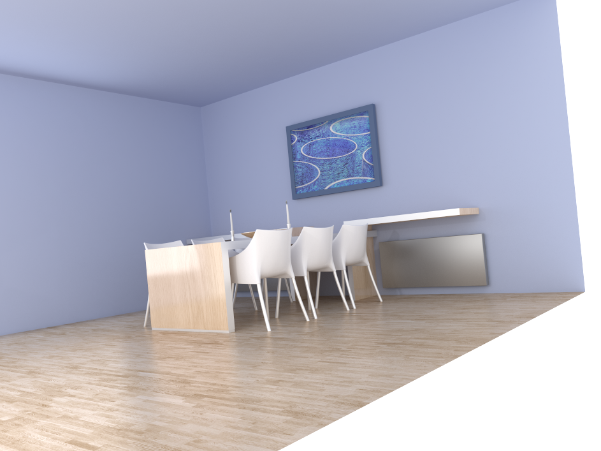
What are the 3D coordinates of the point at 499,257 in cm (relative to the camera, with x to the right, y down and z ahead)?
(191, 31, 541)

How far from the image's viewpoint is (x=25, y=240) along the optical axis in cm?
597

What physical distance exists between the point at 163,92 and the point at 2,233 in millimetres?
2582

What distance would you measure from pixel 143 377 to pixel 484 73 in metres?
4.22

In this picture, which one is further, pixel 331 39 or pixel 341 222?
pixel 341 222

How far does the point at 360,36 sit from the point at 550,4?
1.77 meters

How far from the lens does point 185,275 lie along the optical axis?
475 centimetres

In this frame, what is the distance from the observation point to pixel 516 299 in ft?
15.9

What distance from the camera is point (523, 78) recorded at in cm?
523

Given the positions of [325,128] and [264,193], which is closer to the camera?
[325,128]

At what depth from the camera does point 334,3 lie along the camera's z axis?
4934 millimetres

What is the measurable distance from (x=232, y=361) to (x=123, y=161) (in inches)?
173

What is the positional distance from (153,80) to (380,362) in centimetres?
489

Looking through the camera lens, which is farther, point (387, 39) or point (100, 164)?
point (100, 164)

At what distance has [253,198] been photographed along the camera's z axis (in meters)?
7.44

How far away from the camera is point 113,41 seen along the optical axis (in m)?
5.34

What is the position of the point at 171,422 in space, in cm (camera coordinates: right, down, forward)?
(-50, 77, 220)

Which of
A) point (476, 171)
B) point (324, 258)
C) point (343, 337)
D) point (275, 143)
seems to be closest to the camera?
point (343, 337)

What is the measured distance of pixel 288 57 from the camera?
623 centimetres

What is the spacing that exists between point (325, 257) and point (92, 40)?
2.95m

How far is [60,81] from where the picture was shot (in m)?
6.38

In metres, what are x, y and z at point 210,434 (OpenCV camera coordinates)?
(-0.32, 0.75, 2.01)

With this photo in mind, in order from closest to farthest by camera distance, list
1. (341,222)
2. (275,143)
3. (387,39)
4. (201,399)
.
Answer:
(201,399)
(387,39)
(341,222)
(275,143)
